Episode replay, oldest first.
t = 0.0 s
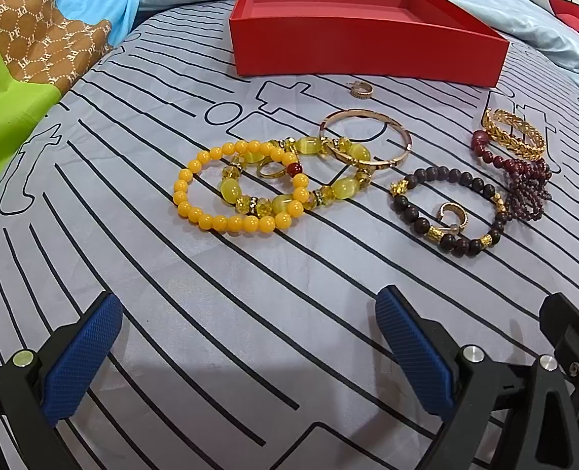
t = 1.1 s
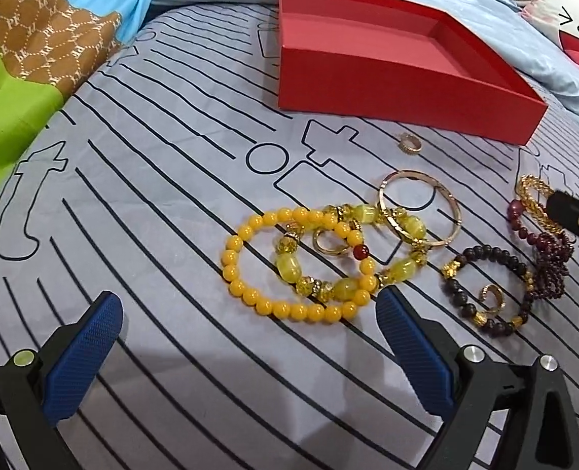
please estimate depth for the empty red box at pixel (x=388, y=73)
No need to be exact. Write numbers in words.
Eighteen centimetres.
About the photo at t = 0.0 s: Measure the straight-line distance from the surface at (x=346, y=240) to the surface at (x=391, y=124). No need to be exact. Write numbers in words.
Ten centimetres.
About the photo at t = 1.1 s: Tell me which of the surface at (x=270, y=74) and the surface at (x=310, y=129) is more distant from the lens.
The surface at (x=270, y=74).
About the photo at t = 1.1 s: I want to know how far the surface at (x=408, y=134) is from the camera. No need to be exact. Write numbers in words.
Twenty centimetres.
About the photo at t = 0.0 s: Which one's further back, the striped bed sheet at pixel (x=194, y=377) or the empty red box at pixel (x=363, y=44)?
The empty red box.
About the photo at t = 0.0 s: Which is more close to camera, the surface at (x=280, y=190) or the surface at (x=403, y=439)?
The surface at (x=403, y=439).
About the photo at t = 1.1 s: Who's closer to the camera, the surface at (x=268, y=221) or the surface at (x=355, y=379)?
The surface at (x=355, y=379).
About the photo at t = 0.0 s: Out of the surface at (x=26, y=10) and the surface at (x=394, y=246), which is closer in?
The surface at (x=394, y=246).
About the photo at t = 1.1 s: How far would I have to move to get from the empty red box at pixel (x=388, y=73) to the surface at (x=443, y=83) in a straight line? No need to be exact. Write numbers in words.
Four centimetres.
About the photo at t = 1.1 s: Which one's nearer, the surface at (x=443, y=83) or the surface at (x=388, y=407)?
The surface at (x=388, y=407).
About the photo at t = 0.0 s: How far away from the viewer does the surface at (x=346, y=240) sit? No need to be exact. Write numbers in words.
Fourteen centimetres.
